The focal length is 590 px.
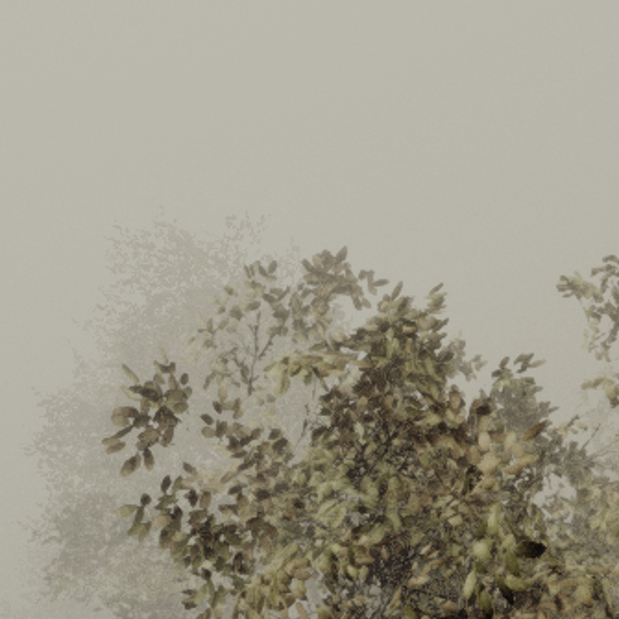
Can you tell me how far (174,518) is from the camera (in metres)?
4.29

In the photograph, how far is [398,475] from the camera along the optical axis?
4231 mm

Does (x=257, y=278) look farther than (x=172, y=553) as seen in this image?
Yes

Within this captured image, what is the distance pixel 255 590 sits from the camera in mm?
3967

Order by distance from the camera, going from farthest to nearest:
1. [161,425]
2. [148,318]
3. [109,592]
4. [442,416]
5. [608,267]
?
[148,318] → [109,592] → [608,267] → [161,425] → [442,416]

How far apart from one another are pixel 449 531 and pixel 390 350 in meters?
1.89

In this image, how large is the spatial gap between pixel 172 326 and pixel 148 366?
1.69 meters

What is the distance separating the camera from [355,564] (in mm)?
4086

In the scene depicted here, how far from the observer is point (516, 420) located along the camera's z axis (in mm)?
7872

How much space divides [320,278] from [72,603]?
30343 mm

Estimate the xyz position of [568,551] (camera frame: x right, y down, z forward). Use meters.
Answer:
(3.15, 2.98, 6.74)

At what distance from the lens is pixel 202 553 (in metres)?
4.13

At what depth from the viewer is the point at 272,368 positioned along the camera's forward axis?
13.0 ft

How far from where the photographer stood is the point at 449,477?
504 cm

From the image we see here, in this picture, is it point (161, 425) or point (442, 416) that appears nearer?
point (442, 416)

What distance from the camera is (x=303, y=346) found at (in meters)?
18.7

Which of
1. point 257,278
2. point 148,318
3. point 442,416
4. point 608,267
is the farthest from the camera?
point 257,278

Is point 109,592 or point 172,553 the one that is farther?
point 109,592

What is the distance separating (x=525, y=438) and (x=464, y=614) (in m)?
1.53

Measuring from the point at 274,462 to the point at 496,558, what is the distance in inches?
96.1

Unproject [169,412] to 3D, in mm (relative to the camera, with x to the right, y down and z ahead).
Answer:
(-1024, 792, 4313)

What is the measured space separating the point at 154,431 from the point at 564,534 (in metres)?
5.19

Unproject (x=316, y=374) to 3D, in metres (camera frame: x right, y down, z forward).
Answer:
(0.05, 0.47, 3.96)
